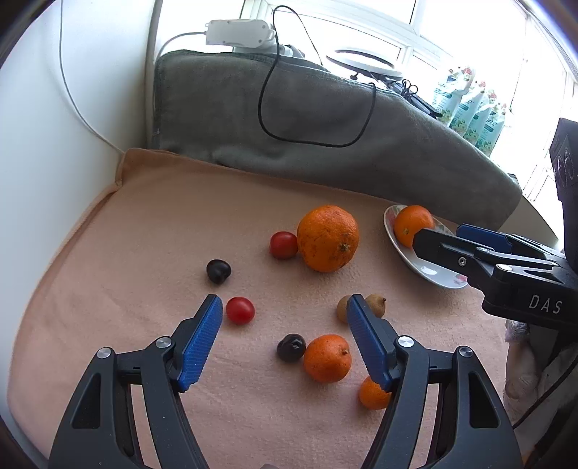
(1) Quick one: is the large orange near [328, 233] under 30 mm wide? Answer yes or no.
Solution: no
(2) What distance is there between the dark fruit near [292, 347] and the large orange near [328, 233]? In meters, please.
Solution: 0.109 m
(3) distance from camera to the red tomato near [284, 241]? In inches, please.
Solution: 9.3 in
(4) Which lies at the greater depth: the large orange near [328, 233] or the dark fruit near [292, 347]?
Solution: the large orange
